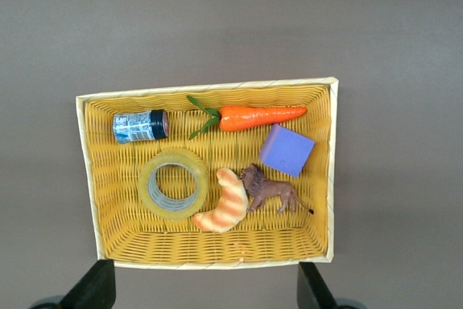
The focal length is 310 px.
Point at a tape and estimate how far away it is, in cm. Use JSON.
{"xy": [167, 208], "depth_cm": 51.1}
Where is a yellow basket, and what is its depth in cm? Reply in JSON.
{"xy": [134, 238], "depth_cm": 55.1}
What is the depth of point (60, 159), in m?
0.544
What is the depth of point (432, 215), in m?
0.548
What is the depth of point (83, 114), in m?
0.467
